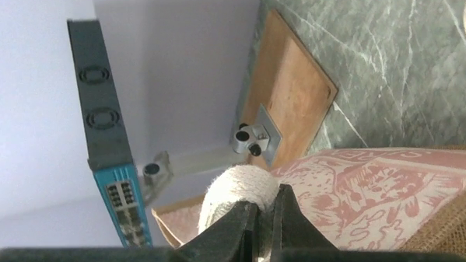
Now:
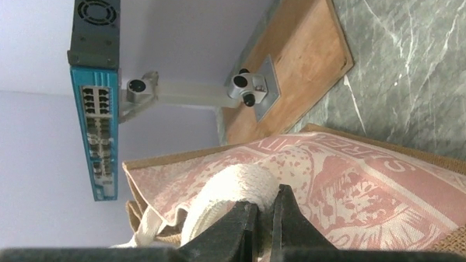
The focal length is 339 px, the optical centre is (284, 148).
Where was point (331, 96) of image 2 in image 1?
[327, 124]
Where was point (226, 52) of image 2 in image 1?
[222, 113]
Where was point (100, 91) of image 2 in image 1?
[123, 184]
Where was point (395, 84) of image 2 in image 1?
[379, 96]
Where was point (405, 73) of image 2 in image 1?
[384, 84]
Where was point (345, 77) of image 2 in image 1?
[334, 103]
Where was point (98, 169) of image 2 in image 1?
hidden
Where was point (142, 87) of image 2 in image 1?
[157, 169]
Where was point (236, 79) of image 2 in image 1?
[238, 135]
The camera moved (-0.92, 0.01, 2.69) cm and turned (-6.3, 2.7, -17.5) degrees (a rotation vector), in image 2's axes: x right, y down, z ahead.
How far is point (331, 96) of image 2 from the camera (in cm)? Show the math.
Match in image 1: (327, 124)
Lens distortion: small
Without the rotation = (327, 124) rotated by (6.3, -2.7, 17.5) degrees = (322, 99)
Shift in x = 322 - 331 = -9 px, too small to triangulate
Depth by eye: about 50.4 cm
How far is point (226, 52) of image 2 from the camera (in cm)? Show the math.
Match in image 1: (222, 113)
Lens distortion: small
Without the rotation = (222, 113) rotated by (6.3, -2.7, 17.5) degrees = (224, 55)
Shift in y = 55 - 52 = 3 px, too small to triangulate
Depth by eye: about 80.3 cm
